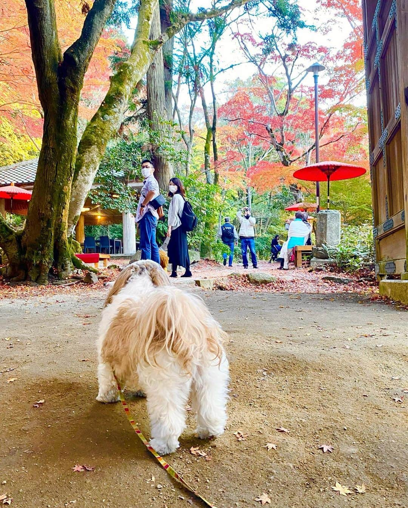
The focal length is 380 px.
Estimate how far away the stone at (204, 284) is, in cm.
721.9
